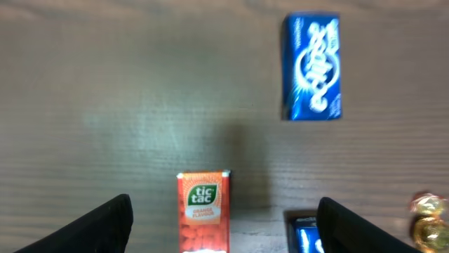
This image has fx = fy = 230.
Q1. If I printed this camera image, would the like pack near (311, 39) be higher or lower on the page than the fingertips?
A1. Higher.

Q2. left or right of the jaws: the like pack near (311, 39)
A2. Right.

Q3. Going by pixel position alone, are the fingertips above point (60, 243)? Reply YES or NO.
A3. YES.

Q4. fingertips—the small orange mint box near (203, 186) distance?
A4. 7.2 cm.

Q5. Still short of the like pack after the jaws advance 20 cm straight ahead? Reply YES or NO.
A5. NO.

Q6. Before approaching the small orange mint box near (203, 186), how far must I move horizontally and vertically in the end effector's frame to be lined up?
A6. Left: 1.6 cm / down: 3.9 cm.

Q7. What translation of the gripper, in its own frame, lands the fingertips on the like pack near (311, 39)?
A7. Right: 6.0 cm / up: 5.8 cm / forward: 11.0 cm.

